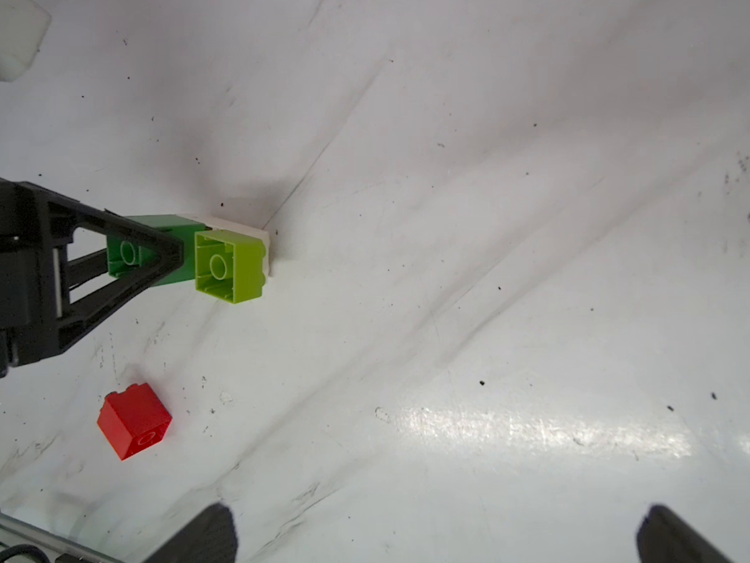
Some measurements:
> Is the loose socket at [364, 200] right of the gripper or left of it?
not in frame
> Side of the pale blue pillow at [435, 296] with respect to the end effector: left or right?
no pale blue pillow visible
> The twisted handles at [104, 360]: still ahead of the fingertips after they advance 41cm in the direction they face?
not visible
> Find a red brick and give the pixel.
[134, 421]
